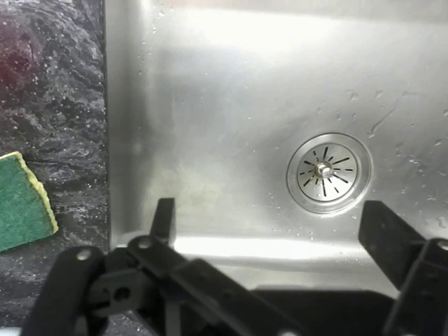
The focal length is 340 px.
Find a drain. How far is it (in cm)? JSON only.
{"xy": [328, 174], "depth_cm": 46.0}
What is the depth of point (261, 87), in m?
0.422
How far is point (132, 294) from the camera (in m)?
0.115
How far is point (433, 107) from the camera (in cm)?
43.0
